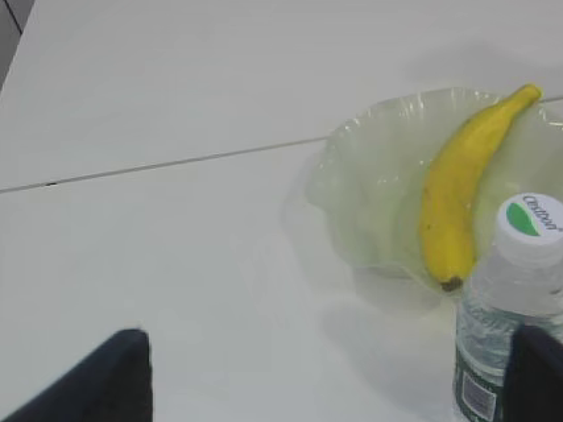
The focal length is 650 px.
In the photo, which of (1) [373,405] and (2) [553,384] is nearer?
(2) [553,384]

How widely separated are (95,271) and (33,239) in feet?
0.25

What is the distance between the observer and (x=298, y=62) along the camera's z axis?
2.349ft

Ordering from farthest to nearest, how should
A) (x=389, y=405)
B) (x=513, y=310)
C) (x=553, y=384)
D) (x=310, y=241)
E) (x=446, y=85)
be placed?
(x=446, y=85) → (x=310, y=241) → (x=389, y=405) → (x=513, y=310) → (x=553, y=384)

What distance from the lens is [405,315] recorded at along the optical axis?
46.1 cm

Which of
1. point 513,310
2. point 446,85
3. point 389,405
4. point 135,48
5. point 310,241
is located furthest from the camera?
point 135,48

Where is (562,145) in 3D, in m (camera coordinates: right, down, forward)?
(0.219, -0.051, 0.496)

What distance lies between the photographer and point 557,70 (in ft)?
2.10

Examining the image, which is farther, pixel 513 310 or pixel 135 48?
pixel 135 48

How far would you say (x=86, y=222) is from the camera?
581 mm

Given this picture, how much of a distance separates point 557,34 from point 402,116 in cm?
25.3

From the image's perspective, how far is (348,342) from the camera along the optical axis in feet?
1.49

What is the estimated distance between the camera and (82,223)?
58.0cm

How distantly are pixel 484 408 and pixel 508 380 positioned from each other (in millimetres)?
256

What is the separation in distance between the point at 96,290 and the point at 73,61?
0.37 metres

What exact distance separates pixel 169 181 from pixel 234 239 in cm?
10.4

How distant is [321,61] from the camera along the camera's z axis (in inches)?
28.03

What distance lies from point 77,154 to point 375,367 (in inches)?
14.89

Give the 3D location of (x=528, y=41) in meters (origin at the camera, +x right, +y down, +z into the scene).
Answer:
(0.264, -0.181, 0.683)

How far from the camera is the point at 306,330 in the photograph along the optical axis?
46.6 cm

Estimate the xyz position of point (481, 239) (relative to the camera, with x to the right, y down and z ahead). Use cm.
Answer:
(15.5, 2.2, 49.5)

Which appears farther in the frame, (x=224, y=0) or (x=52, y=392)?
(x=224, y=0)

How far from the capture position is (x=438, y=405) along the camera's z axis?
410mm
